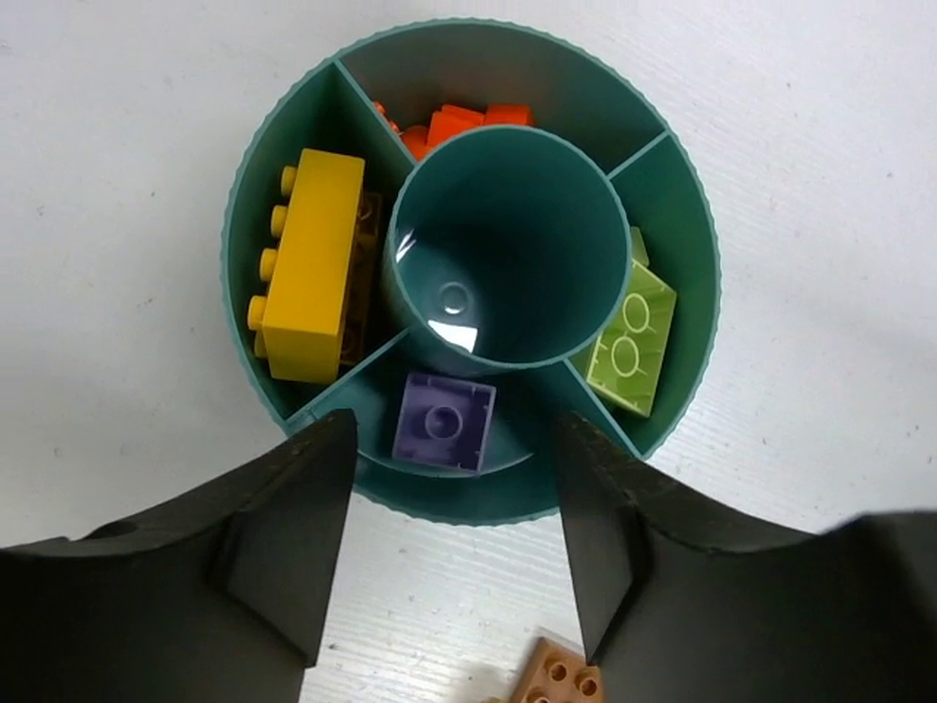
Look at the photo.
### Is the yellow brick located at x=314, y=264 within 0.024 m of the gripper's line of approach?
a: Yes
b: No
b

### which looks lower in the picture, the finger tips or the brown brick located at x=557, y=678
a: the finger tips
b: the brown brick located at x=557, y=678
b

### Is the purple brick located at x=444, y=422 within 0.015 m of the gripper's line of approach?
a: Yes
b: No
b

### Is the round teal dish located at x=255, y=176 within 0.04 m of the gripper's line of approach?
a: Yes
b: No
b

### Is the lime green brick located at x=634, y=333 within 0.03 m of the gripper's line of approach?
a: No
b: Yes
a

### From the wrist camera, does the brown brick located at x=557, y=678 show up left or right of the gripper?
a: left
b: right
b

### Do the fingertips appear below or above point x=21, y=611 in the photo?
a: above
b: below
a

